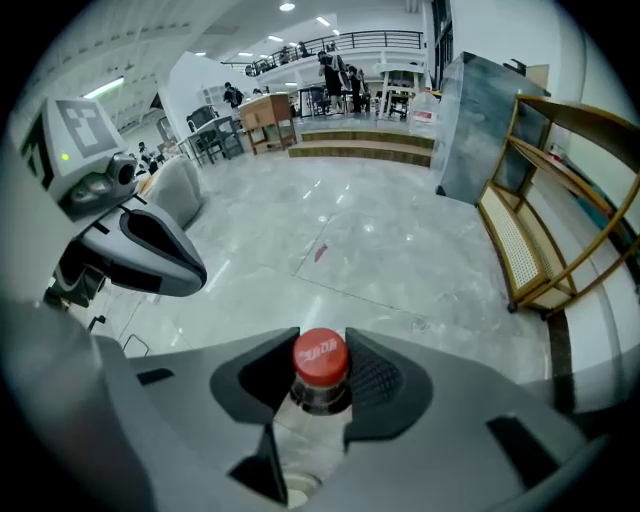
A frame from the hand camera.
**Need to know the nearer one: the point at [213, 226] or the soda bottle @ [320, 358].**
It's the soda bottle @ [320, 358].

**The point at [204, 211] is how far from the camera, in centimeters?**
The point at [204, 211] sits about 100.8 cm away.

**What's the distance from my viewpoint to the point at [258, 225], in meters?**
Estimated at 0.755 m.

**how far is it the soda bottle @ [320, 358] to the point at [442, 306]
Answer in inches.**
Just about 19.7 in.

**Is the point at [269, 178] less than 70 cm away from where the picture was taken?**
no

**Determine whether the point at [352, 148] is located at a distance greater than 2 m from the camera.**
no

